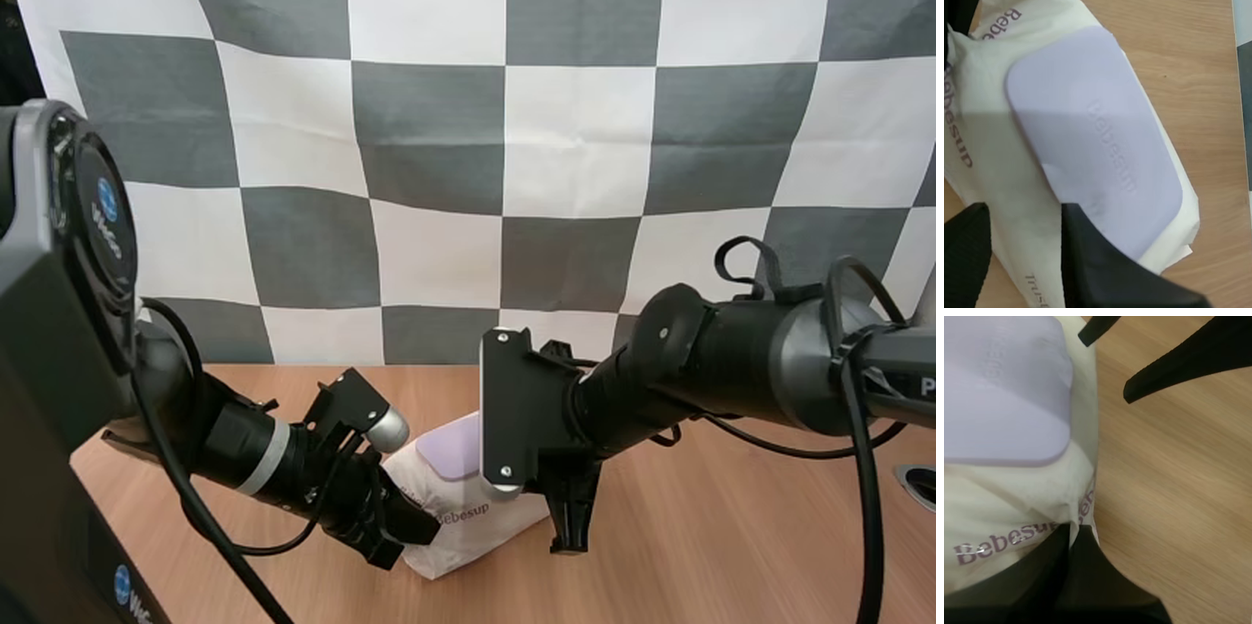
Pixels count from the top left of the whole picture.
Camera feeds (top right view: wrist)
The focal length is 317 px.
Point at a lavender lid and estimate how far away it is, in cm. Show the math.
Location: (1093, 137)
Endpoints: (1050, 45), (1151, 245)
Apparent size = √((1151 − 1050)² + (245 − 45)²) = 224 px
Real size ≈ 11.0 cm
Distance from the camera = focal length × real size / apparent size = 317 × 11.0 / 224 = 15.6 cm
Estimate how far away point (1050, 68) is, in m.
0.139
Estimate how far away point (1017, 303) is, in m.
0.202
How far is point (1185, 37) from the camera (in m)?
0.305
